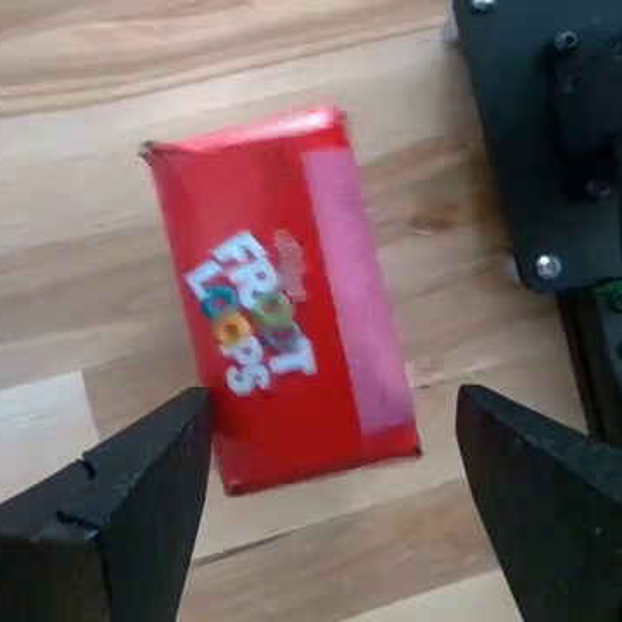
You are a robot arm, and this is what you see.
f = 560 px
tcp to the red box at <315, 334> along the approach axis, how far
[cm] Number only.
1.7
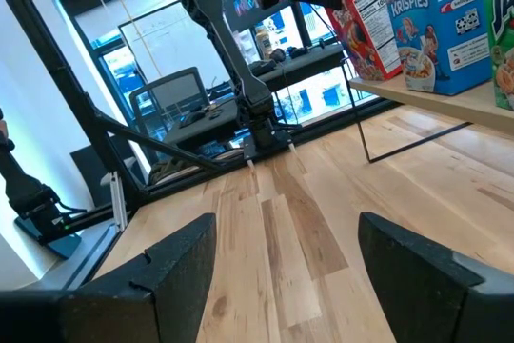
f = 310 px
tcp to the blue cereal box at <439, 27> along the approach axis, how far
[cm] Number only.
16.9
